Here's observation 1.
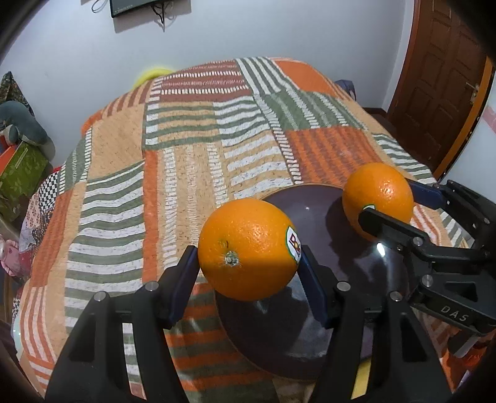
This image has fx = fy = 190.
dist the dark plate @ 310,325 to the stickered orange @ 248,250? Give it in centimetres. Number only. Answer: 11.3
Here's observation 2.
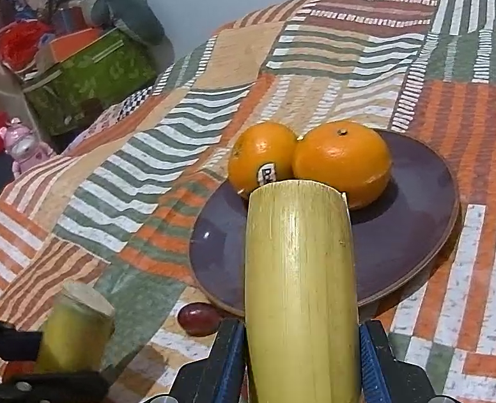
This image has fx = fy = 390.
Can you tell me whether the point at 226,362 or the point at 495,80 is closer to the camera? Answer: point at 226,362
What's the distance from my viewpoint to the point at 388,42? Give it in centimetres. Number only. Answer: 45.5
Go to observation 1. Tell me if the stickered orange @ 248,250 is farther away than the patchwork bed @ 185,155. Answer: nope
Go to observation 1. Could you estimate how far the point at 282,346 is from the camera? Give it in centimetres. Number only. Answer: 12.4
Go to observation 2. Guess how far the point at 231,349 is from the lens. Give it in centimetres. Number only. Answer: 10.1
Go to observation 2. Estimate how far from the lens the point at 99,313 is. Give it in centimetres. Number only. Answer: 19.3
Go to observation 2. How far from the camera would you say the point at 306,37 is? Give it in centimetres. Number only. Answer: 50.3
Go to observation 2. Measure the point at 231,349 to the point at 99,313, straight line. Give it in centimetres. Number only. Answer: 12.0
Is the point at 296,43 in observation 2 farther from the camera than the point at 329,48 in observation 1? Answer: nope
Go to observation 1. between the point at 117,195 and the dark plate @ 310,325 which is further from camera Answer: point at 117,195
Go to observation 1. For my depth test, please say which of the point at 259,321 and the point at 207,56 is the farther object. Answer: point at 207,56
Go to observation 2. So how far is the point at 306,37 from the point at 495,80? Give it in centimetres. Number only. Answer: 26.1
